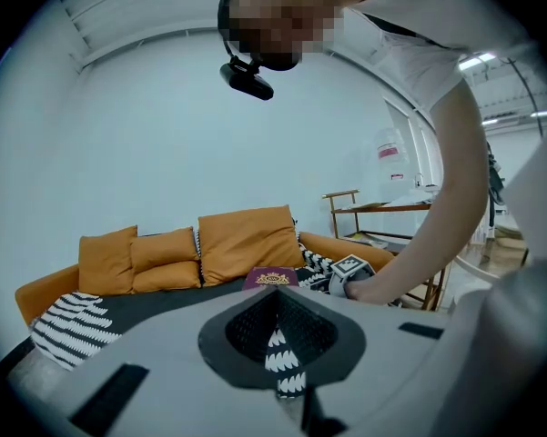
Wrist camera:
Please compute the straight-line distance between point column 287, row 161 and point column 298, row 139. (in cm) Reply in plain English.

approx 26.2 centimetres

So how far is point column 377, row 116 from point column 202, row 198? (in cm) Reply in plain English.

Looks like 268.3 centimetres.

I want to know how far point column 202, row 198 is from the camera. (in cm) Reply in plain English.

Approximately 93.1 centimetres.

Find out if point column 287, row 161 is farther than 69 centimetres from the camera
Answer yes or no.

yes

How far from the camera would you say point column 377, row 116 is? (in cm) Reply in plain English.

About 155.2 centimetres from the camera.

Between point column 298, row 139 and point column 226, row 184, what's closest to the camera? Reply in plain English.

Looks like point column 226, row 184.

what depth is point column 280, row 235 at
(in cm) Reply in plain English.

Estimated at 85.9 centimetres.

